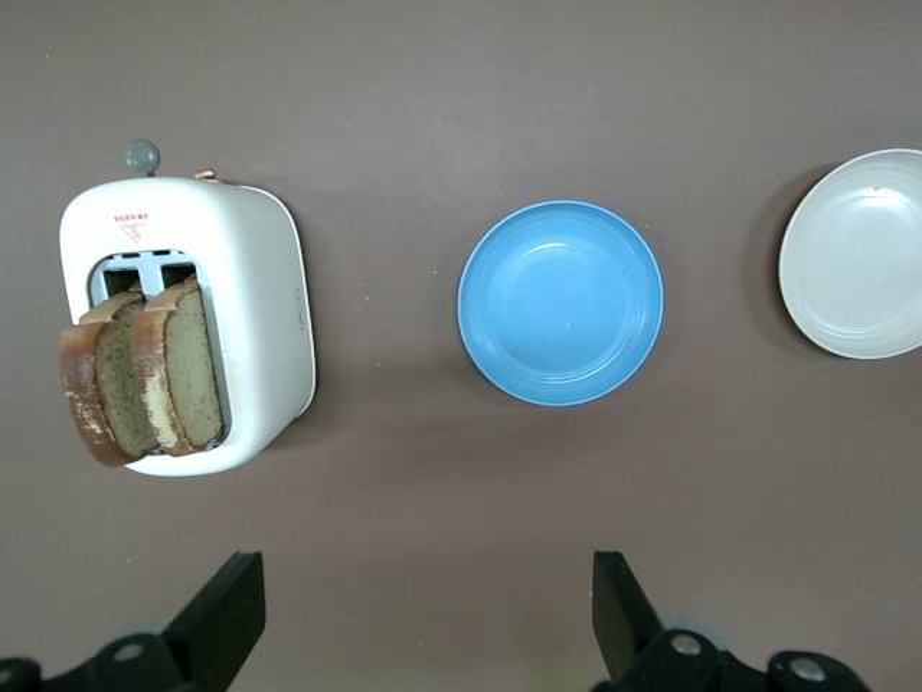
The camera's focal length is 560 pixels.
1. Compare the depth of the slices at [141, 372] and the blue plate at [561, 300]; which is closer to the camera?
The slices is closer to the camera.
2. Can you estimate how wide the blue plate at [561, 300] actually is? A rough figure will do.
20 cm or so.
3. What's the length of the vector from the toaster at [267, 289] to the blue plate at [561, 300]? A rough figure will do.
About 28 cm, straight-line.
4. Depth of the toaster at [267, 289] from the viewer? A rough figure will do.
About 45 cm from the camera.
